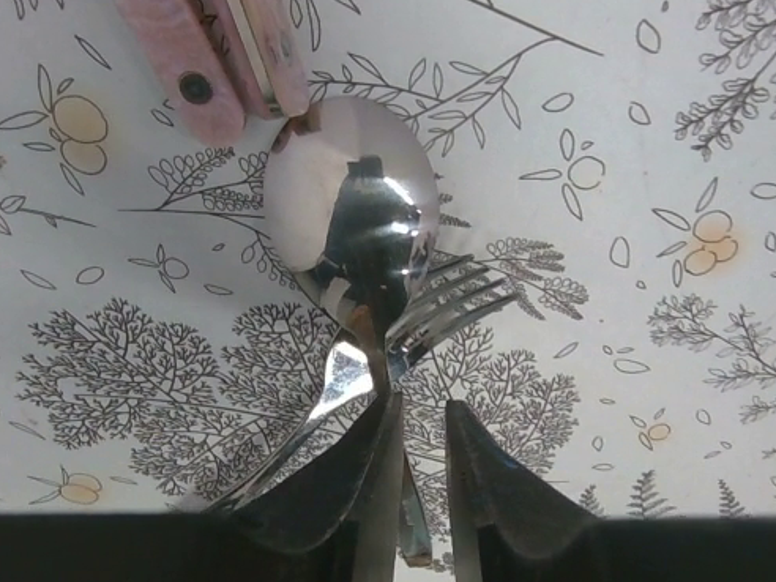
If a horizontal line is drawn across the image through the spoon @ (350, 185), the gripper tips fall below it.
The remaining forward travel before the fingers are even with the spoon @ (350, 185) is 2.2 cm.
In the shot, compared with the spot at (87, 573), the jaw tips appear higher.
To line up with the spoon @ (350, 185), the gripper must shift left.
